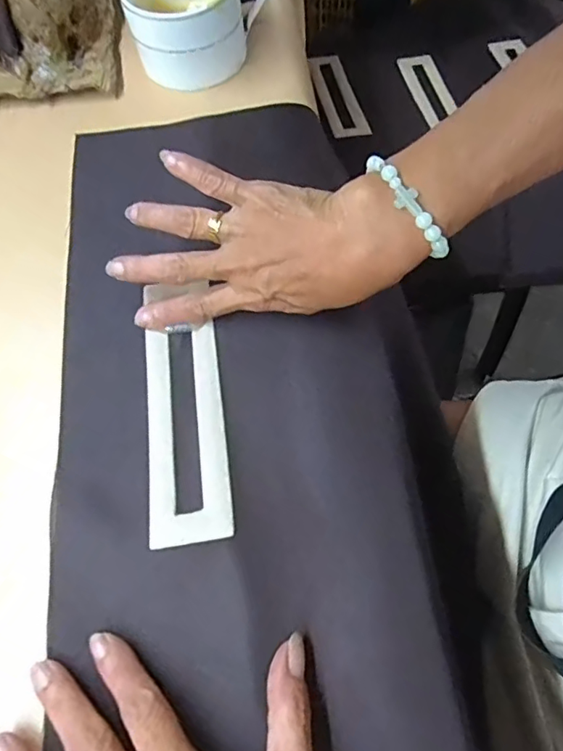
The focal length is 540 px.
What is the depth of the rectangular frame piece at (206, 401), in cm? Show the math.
Endpoints: (185, 285), (191, 545)
Actual size ~ 14.4 cm
Size in pixels = sqrt((191 - 185)**2 + (545 - 285)**2) = 260 px
Depth = focal length * actual size / size in pixels = 540 * 14.4 / 260 = 29.9 cm
